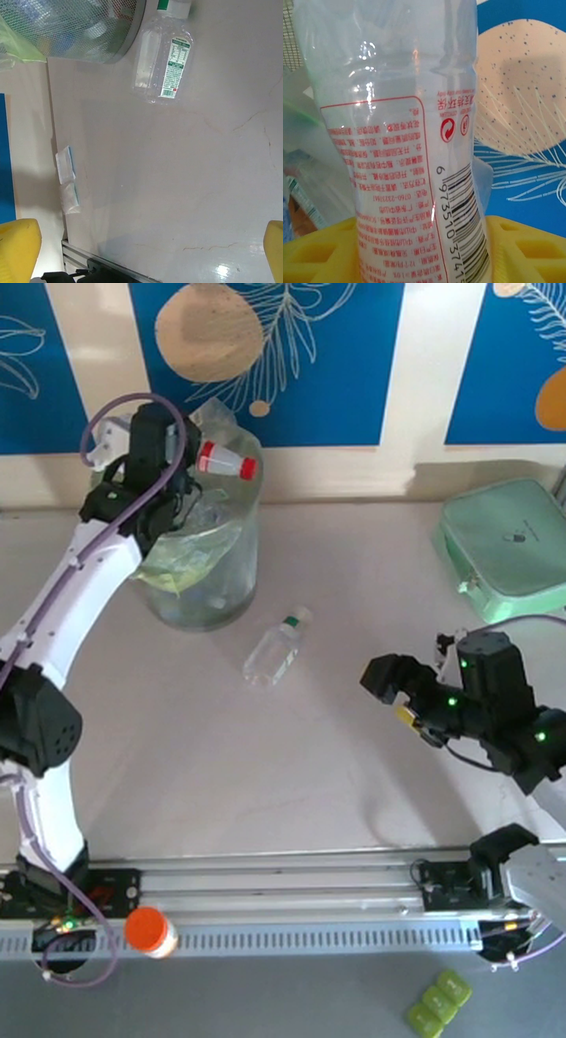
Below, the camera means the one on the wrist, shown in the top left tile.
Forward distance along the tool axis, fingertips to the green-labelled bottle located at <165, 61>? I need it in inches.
9.6 in in the pointing direction.

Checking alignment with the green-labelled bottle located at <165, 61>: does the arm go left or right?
I'm going with right.

